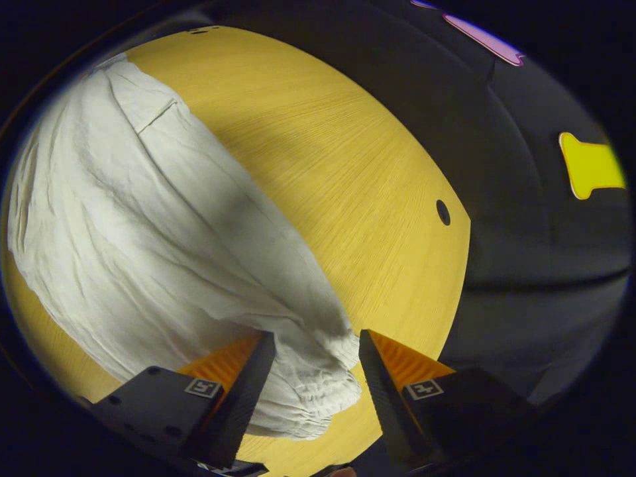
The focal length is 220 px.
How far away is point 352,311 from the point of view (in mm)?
180

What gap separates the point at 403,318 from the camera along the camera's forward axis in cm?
21.6

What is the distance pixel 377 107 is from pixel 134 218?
452mm

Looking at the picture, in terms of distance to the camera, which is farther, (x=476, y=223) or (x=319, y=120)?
(x=476, y=223)

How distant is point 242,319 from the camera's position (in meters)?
0.126

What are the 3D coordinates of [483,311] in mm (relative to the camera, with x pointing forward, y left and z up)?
(452, -489, -237)

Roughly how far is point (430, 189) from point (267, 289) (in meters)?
0.352

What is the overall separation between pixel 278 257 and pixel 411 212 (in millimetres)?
216

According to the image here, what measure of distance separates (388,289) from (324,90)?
35.1 centimetres

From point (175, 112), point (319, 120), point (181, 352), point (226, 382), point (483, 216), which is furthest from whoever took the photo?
point (483, 216)

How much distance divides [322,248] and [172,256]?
0.120 metres

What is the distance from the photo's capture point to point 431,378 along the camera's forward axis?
63 mm

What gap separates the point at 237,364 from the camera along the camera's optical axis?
83 millimetres

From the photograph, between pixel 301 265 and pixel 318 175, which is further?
pixel 318 175

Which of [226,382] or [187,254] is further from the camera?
[187,254]

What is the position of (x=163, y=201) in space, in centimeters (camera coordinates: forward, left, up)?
(11.6, 10.5, 3.0)

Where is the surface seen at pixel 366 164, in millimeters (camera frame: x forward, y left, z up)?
(255, -62, 108)

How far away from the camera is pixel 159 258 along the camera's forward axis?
10.9 cm

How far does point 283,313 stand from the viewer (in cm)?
13.9

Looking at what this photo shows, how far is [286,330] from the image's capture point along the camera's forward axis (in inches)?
5.34

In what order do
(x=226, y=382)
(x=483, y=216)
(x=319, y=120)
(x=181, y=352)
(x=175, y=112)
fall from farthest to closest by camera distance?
1. (x=483, y=216)
2. (x=319, y=120)
3. (x=175, y=112)
4. (x=181, y=352)
5. (x=226, y=382)

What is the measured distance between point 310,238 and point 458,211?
421 mm

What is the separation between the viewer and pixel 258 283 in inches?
5.53
